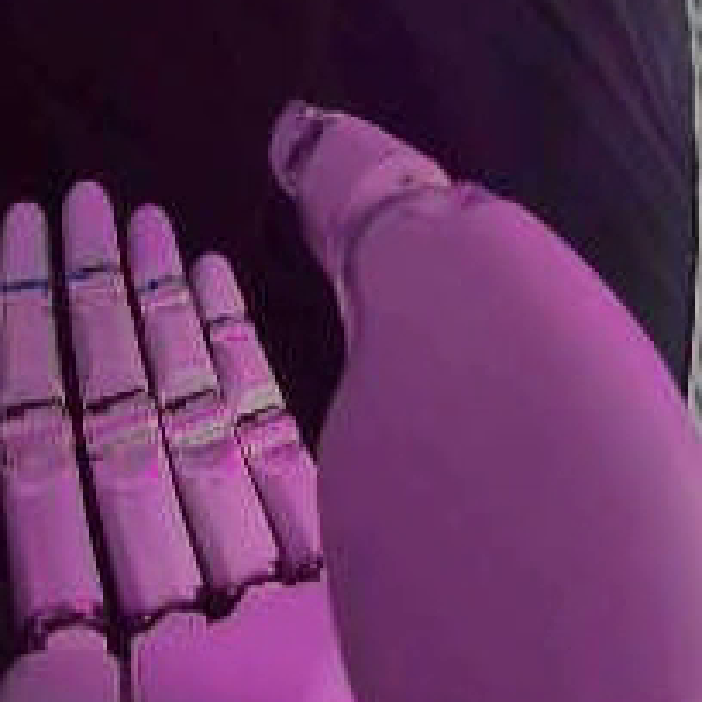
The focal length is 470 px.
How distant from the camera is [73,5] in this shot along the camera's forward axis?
1.560 feet

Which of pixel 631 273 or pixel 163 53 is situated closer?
pixel 163 53

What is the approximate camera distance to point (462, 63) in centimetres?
74.5

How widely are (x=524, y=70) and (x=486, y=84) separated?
4.54 inches

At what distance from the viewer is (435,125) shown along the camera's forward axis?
0.723 meters

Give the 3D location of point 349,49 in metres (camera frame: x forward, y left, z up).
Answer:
(0.655, 0.005, 0.369)

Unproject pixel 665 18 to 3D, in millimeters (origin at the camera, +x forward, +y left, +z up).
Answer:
(1081, -967, 803)

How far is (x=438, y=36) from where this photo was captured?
2.370 feet

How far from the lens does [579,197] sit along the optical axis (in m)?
0.880

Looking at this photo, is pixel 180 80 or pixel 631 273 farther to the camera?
pixel 631 273

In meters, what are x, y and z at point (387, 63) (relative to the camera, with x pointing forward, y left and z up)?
(0.683, -0.056, 0.365)

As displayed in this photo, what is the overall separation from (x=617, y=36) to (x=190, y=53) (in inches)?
40.65

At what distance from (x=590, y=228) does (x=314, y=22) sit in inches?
25.62

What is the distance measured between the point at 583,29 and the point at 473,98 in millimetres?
424

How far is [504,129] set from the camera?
78.7 cm

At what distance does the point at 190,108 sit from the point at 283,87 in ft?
0.443

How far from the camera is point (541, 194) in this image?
83.0 centimetres

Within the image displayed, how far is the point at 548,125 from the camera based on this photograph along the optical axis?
2.750 ft

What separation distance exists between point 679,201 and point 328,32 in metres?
1.051

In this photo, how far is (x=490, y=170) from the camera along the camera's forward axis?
30.48 inches
